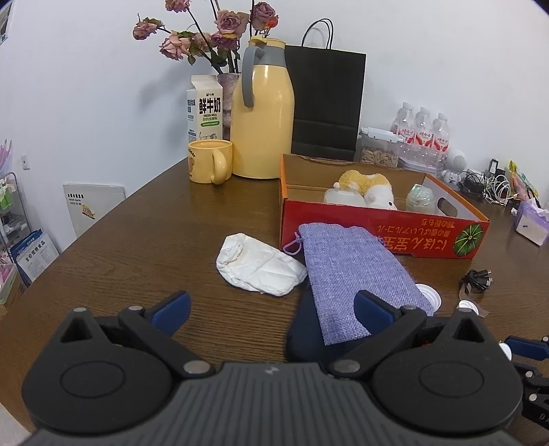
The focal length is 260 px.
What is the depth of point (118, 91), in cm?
70.3
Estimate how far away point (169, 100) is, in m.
0.713
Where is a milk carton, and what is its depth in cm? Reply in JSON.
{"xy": [204, 110], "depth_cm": 55.5}
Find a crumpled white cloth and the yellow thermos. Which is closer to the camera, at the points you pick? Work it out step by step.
Crumpled white cloth: at (257, 264), depth ≈ 27.7 cm
Yellow thermos: at (263, 113), depth ≈ 47.8 cm
Compare the depths: 27.7 < 47.8
Closer to the camera: crumpled white cloth
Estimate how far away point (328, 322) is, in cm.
18.4
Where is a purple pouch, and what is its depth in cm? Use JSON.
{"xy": [353, 268], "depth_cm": 22.7}
